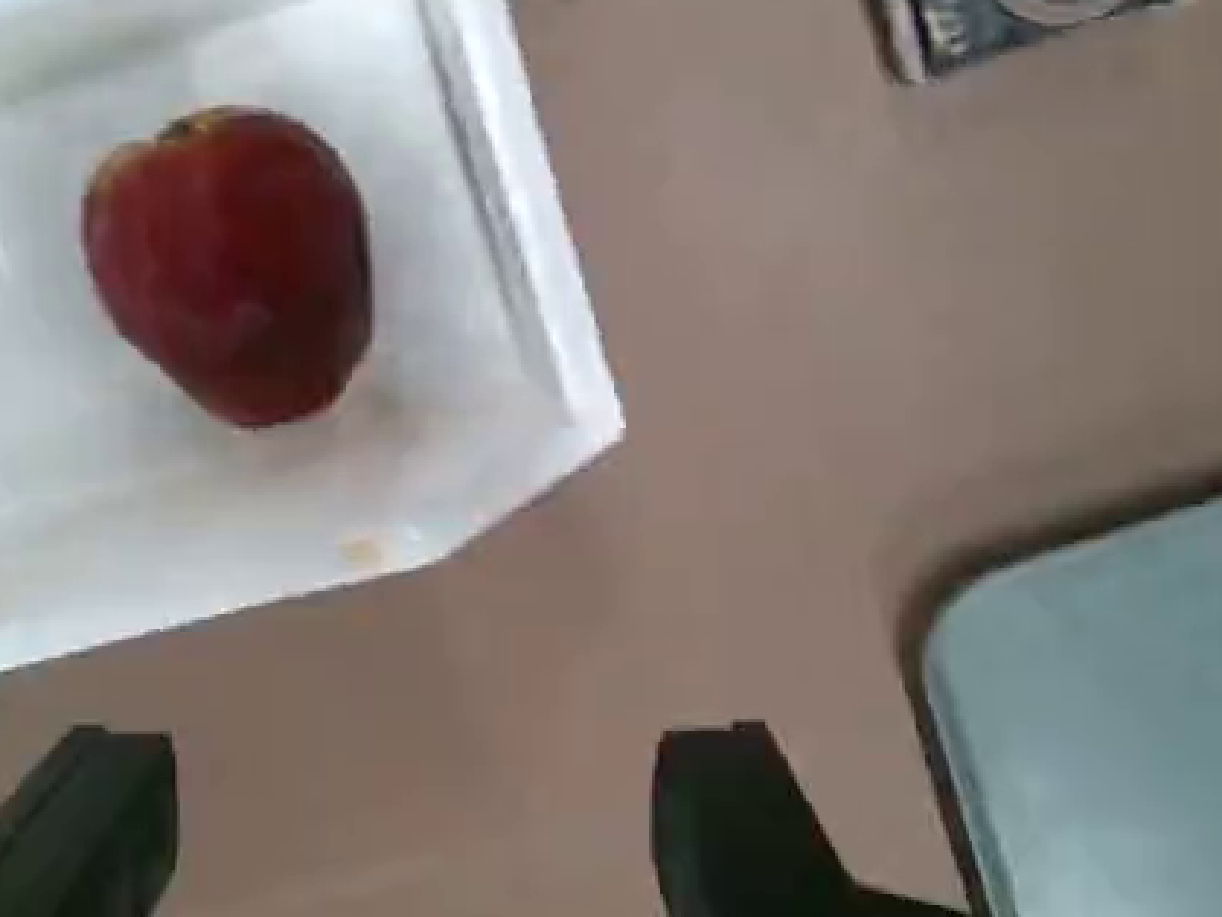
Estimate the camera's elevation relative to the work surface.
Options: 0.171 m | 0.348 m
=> 0.348 m
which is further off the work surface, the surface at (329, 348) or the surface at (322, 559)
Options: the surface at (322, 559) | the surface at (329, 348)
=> the surface at (322, 559)
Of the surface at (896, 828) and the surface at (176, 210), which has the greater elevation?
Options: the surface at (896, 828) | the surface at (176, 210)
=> the surface at (176, 210)
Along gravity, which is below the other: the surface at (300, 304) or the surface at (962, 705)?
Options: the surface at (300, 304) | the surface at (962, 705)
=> the surface at (962, 705)
